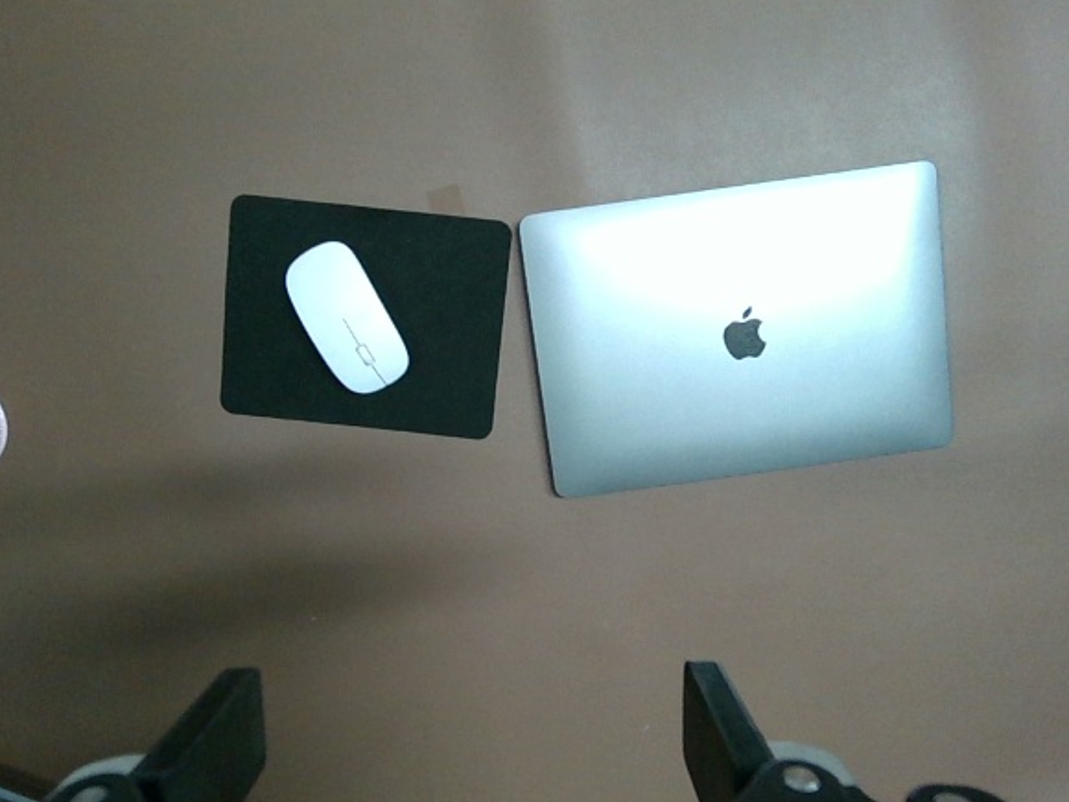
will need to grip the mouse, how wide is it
approx. 0.058 metres

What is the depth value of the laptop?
approx. 0.524 metres

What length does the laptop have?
approx. 0.302 metres

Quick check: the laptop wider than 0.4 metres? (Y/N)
N

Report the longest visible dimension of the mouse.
approx. 0.110 metres

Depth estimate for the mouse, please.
approx. 0.507 metres

